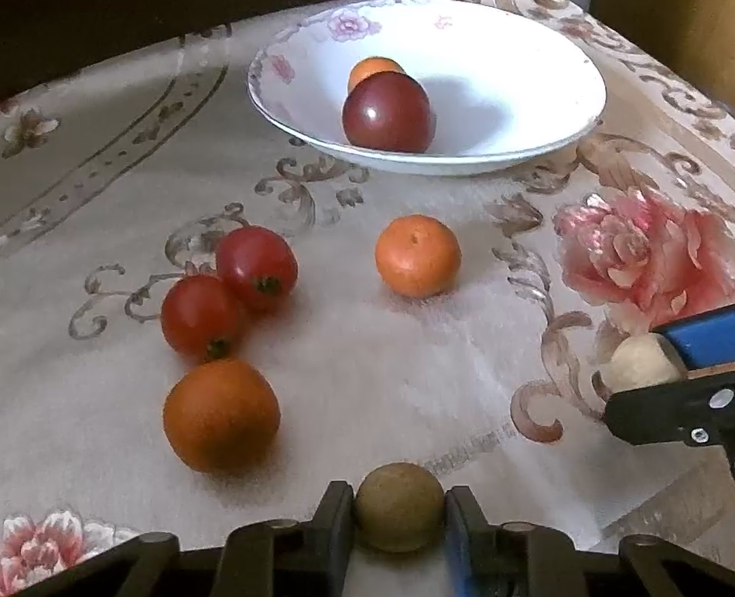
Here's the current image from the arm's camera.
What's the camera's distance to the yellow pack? I can't tell, because I don't see any yellow pack.
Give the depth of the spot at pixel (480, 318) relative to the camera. 7.8 inches.
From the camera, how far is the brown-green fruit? 5.2 inches.
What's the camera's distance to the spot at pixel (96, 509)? 6.0 inches.
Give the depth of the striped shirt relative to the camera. No striped shirt in view, so I can't say.
